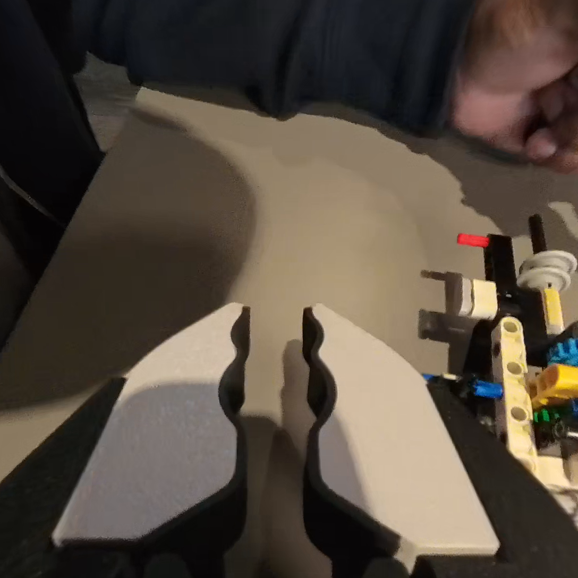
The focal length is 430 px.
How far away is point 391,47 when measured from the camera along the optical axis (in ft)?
0.789

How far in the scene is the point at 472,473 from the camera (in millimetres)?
72

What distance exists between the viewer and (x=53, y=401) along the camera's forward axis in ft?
0.546

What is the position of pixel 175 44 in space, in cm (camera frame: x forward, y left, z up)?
(27.1, 6.8, 14.2)

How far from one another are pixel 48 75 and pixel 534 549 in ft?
0.891

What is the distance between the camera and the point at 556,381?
0.123m

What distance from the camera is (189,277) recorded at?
20.5cm

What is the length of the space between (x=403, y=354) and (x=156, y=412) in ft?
0.421

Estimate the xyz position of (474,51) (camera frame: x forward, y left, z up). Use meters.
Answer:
(0.216, -0.086, 0.108)

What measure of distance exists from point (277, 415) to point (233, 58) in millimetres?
211

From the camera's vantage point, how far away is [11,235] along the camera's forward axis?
0.667 feet

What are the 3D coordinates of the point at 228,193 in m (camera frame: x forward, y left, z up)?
(0.238, 0.033, 0.050)

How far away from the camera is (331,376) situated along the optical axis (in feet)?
0.313

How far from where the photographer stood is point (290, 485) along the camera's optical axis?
0.152 metres

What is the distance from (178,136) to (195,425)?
221 mm

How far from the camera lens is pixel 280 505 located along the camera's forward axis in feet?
0.484
